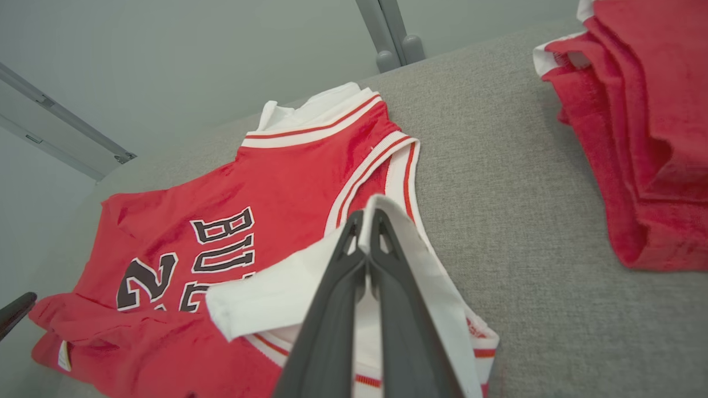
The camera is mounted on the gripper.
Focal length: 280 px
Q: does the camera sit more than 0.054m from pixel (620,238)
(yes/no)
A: Yes.
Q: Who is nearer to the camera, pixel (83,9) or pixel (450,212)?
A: Pixel (450,212).
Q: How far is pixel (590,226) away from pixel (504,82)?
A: Approximately 0.129m.
